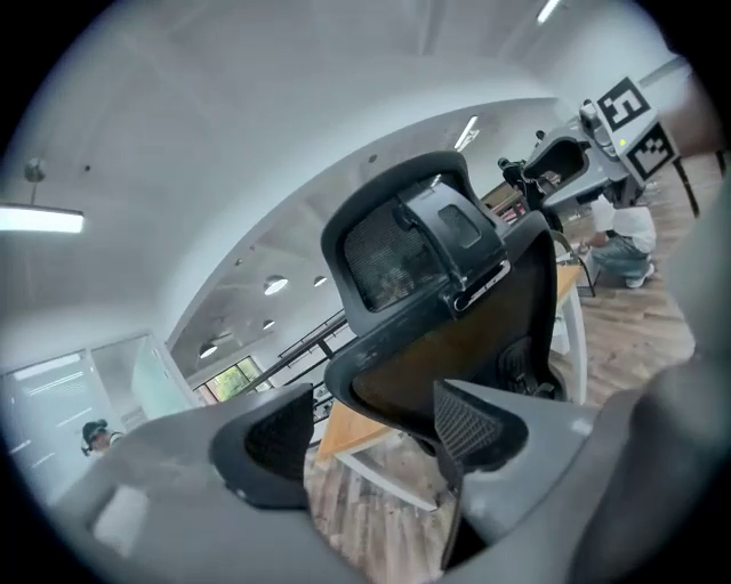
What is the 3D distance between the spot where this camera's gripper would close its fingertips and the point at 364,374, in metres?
0.13

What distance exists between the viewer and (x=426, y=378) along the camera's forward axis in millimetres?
258

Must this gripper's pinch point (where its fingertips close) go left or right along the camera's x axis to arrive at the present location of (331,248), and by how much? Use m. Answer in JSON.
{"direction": "left", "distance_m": 0.062}

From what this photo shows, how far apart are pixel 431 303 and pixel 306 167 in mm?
1706

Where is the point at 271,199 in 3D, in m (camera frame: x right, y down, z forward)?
(-0.882, -0.870, 1.309)

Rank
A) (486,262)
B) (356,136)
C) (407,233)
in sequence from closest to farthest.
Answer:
(486,262), (407,233), (356,136)

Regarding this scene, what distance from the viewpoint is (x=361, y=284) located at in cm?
25.8

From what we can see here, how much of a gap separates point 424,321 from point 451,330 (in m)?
0.07

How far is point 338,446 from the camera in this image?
0.39m

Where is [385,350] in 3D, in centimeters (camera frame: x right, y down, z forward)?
(1.9, 6.8, 20.5)

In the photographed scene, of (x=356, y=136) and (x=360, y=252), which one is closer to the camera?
(x=360, y=252)

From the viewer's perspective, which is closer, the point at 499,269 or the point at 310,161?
the point at 499,269

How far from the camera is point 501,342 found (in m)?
0.28

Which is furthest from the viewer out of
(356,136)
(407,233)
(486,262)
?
(356,136)

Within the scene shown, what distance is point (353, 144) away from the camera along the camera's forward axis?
1243mm

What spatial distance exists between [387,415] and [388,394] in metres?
0.06

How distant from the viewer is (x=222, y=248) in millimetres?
1367

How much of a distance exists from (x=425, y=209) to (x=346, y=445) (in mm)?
560

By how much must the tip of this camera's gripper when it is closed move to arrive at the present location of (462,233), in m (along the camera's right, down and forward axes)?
(0.086, -0.117, 0.047)

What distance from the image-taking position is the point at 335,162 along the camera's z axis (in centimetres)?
126.8

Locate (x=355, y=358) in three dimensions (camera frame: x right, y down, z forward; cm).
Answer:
(-1.7, 8.0, 21.1)

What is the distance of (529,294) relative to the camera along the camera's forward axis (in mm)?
254

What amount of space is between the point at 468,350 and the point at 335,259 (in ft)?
0.86

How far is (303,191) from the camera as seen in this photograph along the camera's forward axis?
1.35 meters

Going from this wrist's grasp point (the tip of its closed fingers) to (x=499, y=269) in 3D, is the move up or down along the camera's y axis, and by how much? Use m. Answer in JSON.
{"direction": "up", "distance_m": 0.082}

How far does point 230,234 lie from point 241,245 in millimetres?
167

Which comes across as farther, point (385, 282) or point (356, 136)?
point (356, 136)
